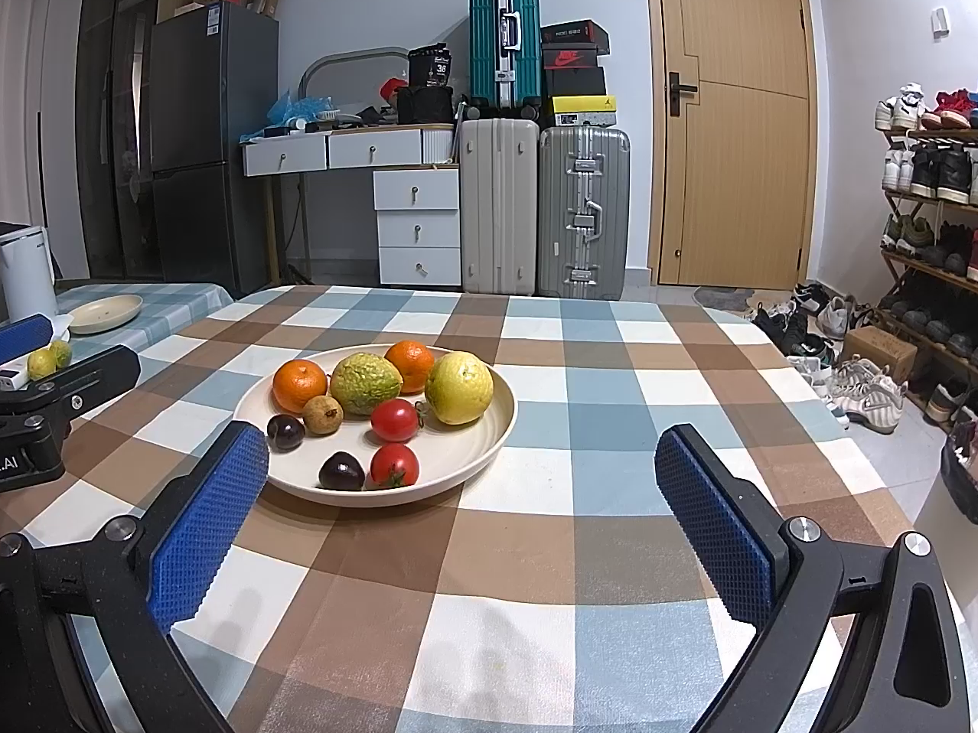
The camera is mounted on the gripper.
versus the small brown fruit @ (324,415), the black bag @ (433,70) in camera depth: farther
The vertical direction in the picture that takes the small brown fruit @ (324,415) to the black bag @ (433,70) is up.
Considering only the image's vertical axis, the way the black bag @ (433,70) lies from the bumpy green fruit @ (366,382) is up.
